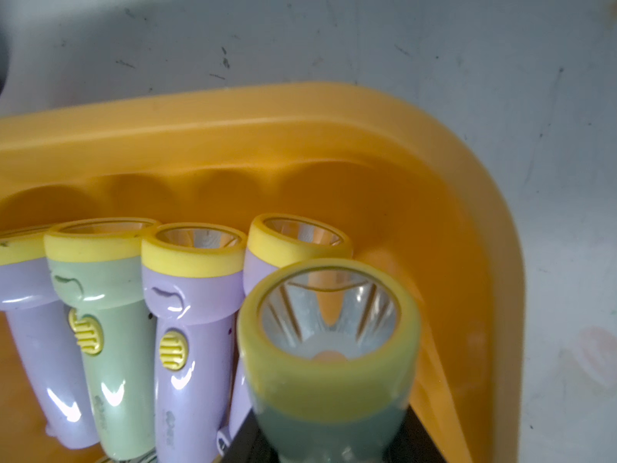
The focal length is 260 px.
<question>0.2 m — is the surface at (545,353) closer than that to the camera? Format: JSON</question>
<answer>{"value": true}</answer>
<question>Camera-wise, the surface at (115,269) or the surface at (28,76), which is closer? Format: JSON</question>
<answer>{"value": "surface at (115,269)"}</answer>
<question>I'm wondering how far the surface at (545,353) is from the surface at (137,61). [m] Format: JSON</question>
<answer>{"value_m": 0.264}</answer>
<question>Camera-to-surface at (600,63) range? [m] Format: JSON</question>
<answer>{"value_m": 0.106}</answer>
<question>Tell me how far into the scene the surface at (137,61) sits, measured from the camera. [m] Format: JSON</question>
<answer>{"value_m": 0.149}</answer>
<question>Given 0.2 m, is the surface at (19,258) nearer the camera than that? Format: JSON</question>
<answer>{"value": true}</answer>
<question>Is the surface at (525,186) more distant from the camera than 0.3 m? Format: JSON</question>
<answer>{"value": false}</answer>
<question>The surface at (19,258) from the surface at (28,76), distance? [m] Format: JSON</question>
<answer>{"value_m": 0.105}</answer>
